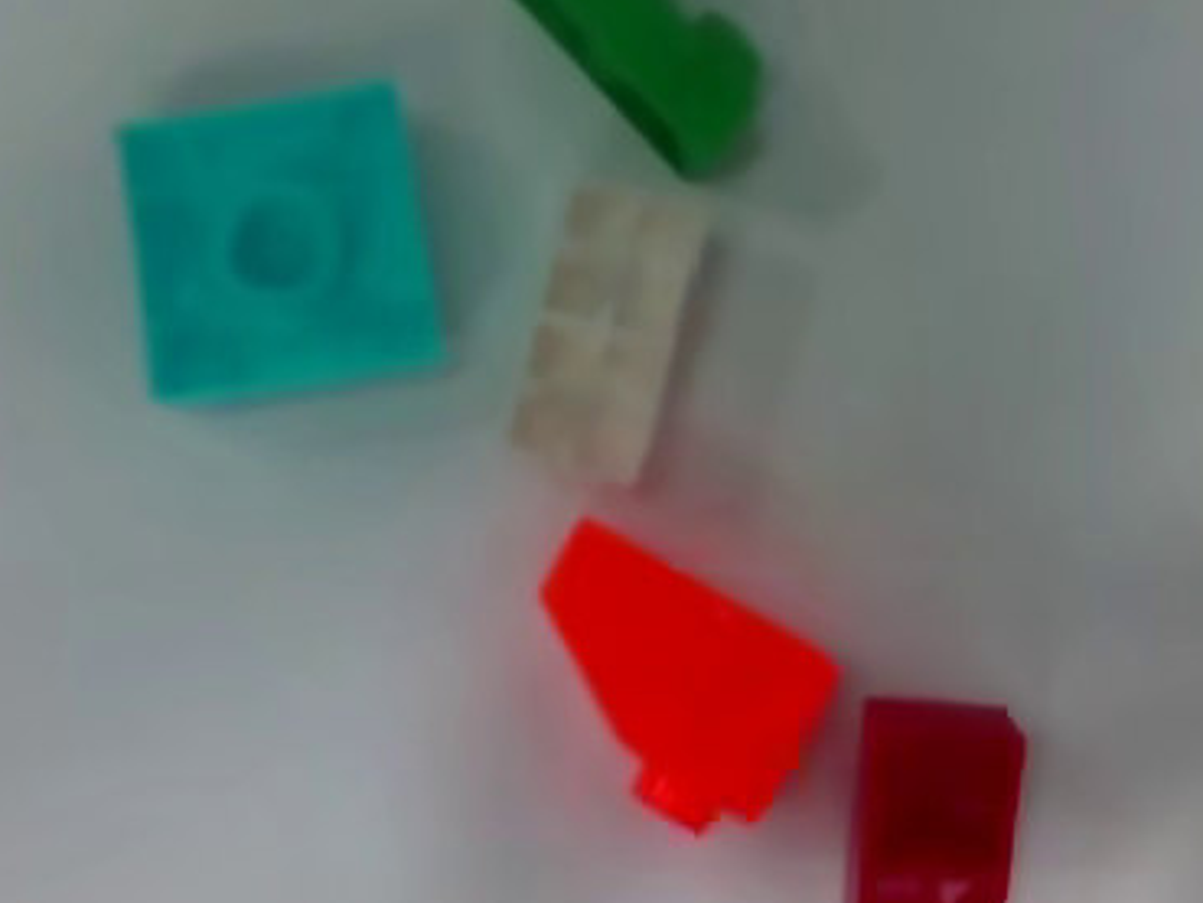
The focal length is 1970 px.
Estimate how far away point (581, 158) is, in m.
0.23
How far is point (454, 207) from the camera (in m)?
0.23
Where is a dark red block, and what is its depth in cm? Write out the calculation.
Position in the image: (934, 888)
Endpoints: (856, 888), (1009, 896)
Apparent span = √((1009 - 856)² + (896 - 888)²) = 153 px
True span ≈ 1.6 cm
Distance = focal length × true span / apparent span = 1970 × 1.6 / 153 = 20.6 cm
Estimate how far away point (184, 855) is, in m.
0.22
